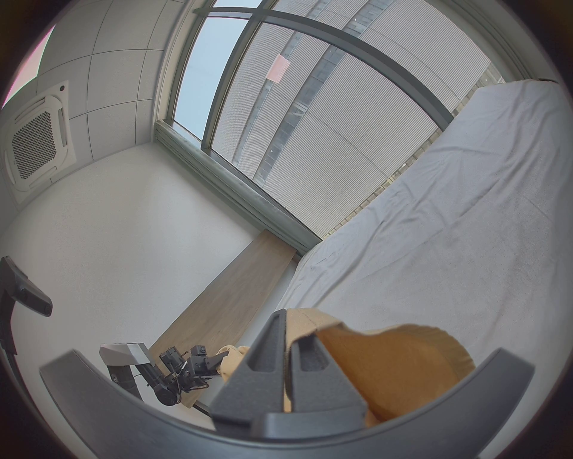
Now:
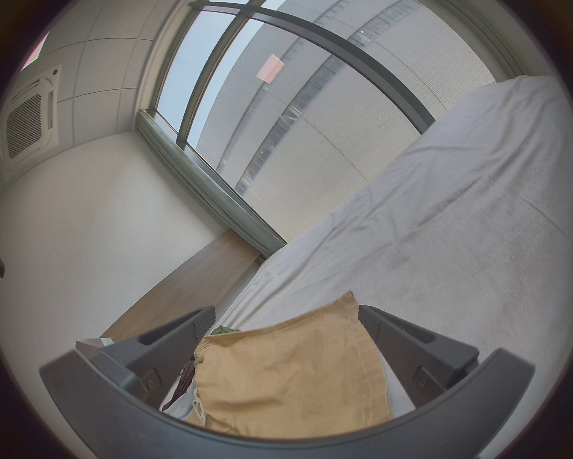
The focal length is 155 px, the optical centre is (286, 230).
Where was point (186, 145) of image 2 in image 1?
[212, 152]
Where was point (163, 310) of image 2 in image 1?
[215, 313]
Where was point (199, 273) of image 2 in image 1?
[244, 274]
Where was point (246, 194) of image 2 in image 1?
[279, 195]
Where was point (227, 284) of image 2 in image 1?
[272, 282]
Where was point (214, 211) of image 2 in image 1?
[248, 214]
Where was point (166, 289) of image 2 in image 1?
[216, 292]
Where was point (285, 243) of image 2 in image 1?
[320, 239]
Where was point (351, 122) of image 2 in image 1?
[378, 122]
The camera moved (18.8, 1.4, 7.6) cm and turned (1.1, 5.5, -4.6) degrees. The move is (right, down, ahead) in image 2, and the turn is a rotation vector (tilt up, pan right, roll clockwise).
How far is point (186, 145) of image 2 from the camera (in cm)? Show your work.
Same point in image 1: (212, 152)
Lens distortion: too large to triangulate
Depth by eye ≈ 138.8 cm
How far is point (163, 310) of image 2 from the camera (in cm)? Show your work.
Same point in image 1: (215, 313)
Lens distortion: too large to triangulate
Depth by eye ≈ 75.6 cm
